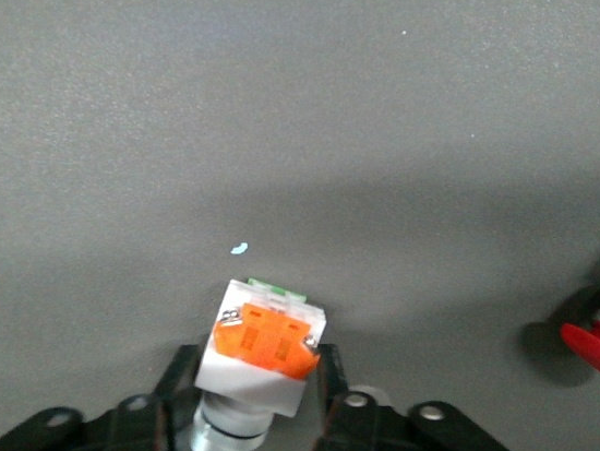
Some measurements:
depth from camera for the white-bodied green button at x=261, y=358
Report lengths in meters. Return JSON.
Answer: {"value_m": 0.144}
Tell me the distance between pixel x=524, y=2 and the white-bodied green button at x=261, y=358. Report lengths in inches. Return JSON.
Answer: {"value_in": 6.2}
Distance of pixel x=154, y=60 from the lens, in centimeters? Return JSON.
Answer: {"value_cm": 15.2}
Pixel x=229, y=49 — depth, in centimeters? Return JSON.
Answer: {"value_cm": 15.2}
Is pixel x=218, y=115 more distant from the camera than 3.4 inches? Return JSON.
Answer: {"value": true}
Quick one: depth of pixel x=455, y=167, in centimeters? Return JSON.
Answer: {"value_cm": 16.4}
